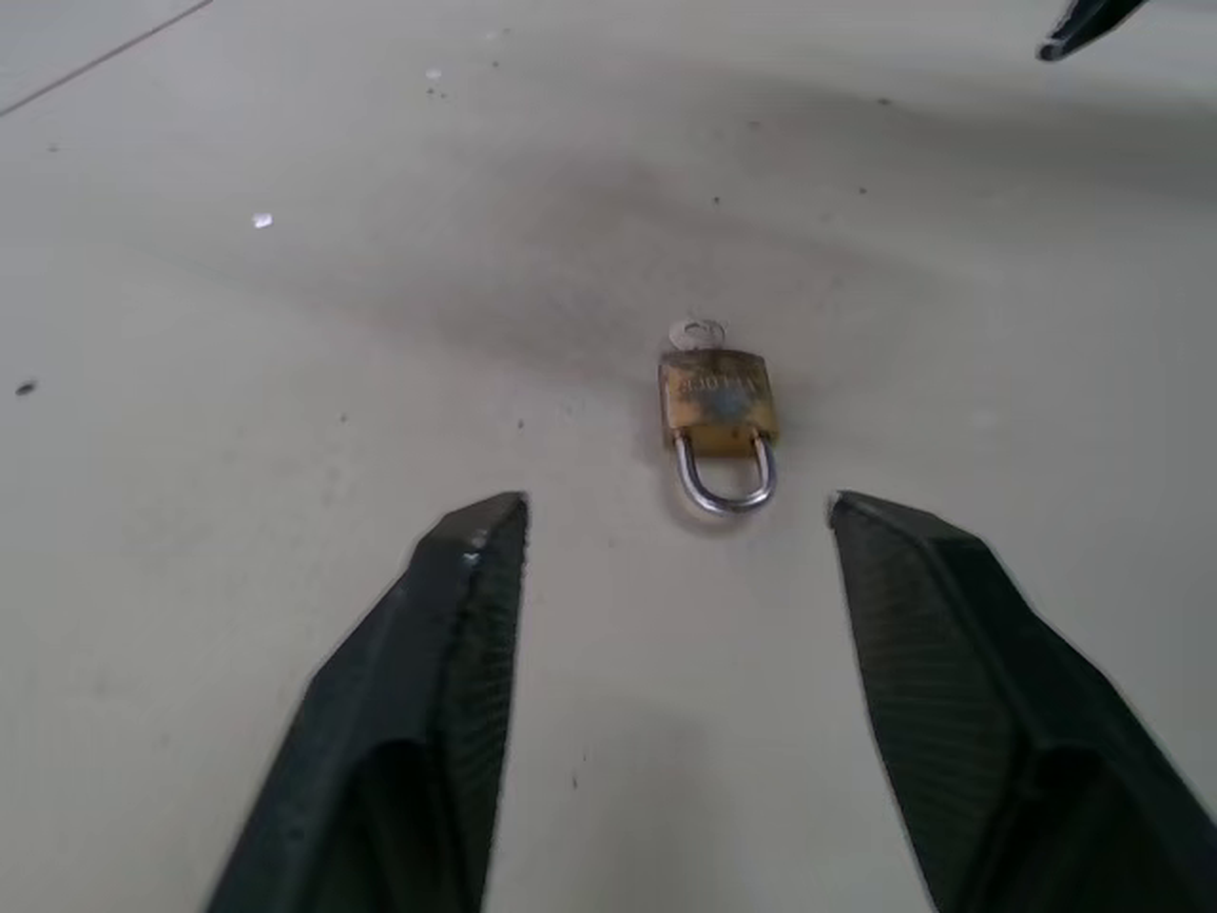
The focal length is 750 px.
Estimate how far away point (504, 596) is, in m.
0.08
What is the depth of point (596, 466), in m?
0.15
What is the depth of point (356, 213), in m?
0.20
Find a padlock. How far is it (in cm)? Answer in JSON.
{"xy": [715, 394], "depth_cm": 16.0}
